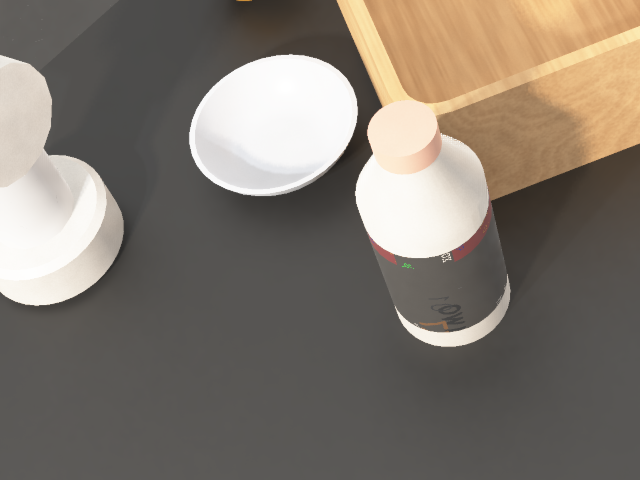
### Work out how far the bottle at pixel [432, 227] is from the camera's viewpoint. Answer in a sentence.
The camera sees the bottle at pixel [432, 227] at a depth of 0.583 m.

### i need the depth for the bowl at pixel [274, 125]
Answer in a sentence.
The range from the camera to the bowl at pixel [274, 125] is 0.765 m.

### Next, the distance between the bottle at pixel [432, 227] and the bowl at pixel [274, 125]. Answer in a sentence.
Measured in 3D, the distance from the bottle at pixel [432, 227] to the bowl at pixel [274, 125] is 0.206 m.

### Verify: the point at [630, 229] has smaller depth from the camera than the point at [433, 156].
No.

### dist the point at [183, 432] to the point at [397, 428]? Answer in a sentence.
The segment joining the point at [183, 432] and the point at [397, 428] has a length of 0.110 m.

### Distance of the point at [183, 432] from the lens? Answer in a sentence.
Seen from the camera, the point at [183, 432] lies at a depth of 0.676 m.

